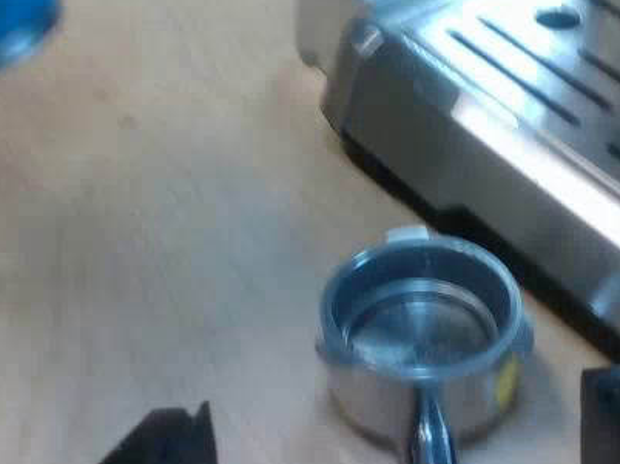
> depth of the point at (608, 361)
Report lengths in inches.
12.1
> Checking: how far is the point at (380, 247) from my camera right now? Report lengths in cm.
29.7
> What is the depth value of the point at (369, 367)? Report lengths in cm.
26.1
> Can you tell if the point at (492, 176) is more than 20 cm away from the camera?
Yes
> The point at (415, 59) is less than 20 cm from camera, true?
No
